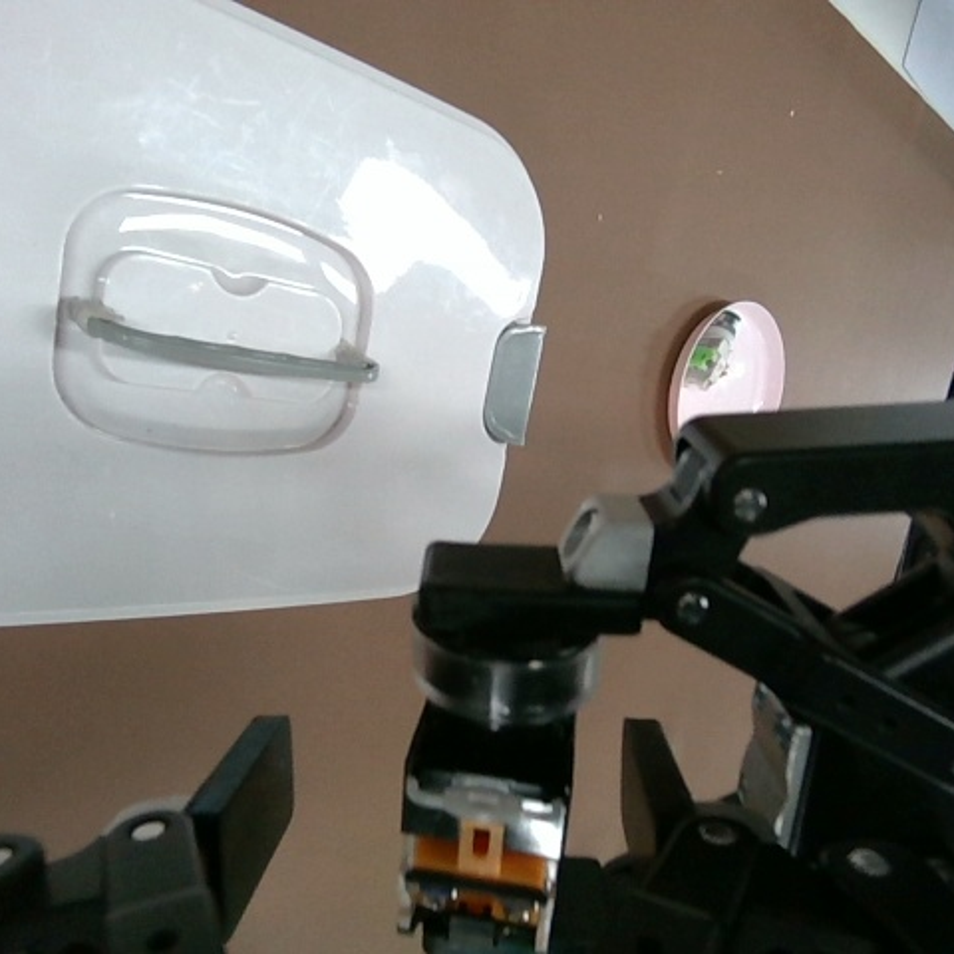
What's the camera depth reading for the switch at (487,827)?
The scene depth at the switch at (487,827) is 0.15 metres.
